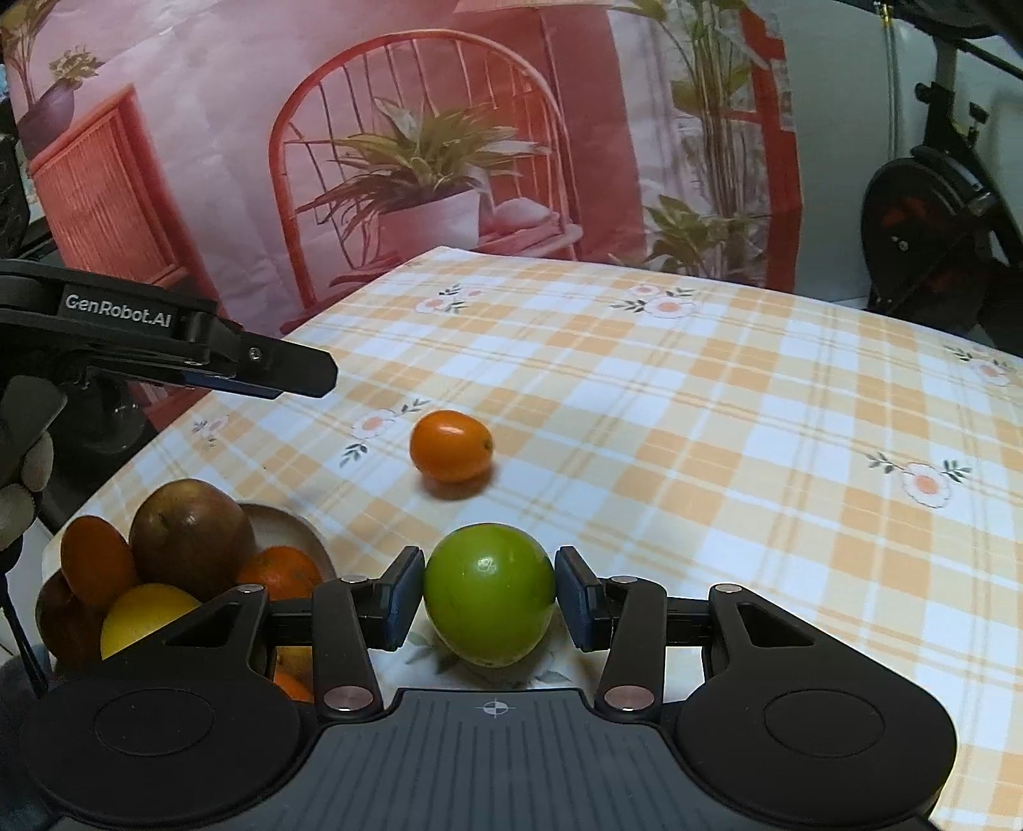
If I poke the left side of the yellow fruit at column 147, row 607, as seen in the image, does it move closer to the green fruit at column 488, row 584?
yes
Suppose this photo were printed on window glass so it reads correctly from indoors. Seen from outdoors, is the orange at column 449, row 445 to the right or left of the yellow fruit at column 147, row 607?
left
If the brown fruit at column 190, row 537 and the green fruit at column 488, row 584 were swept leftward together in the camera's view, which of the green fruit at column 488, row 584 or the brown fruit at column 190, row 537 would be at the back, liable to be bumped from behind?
the green fruit
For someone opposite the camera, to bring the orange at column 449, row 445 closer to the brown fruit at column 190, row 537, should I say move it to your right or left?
right
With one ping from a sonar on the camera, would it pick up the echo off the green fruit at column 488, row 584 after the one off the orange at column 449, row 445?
no
